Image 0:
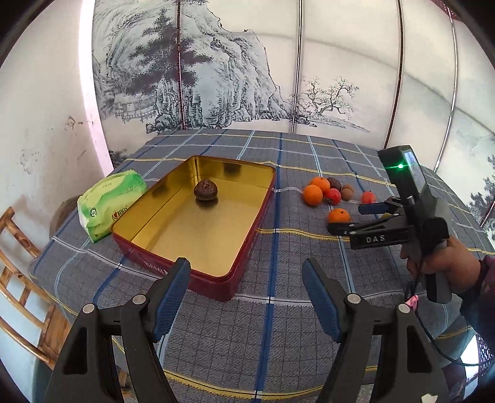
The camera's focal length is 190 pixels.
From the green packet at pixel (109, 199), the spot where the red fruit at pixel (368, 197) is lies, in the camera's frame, 46 centimetres to the right, 1 centimetre up and 7 centimetres forward.
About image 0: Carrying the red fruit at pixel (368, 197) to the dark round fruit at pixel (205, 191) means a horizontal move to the left in the frame.
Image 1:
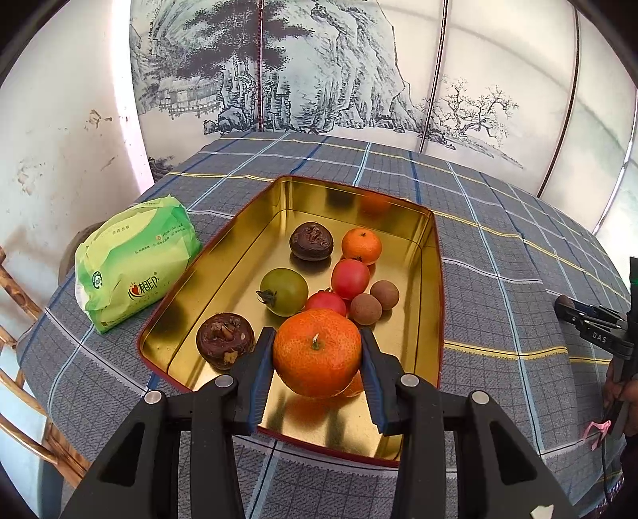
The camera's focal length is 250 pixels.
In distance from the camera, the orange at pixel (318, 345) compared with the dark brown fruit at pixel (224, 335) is closer.
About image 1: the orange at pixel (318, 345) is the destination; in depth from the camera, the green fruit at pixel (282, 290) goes closer
